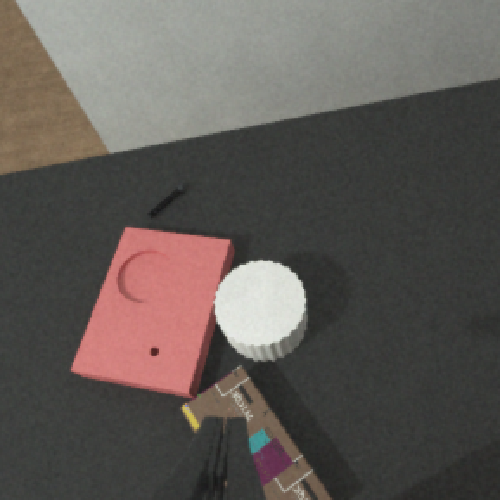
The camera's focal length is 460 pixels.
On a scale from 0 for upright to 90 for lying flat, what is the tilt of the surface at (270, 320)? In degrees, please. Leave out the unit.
90
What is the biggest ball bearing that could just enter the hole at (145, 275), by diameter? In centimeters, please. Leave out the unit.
3.8
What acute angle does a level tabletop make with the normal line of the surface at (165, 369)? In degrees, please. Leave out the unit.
90
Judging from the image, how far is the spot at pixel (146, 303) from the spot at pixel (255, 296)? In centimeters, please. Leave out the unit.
7.5
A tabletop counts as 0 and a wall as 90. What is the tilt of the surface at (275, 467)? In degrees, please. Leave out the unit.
0
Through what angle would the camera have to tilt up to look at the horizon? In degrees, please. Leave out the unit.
60
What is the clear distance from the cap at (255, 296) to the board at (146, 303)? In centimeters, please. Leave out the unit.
0.5
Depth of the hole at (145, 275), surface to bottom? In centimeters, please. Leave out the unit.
0.4
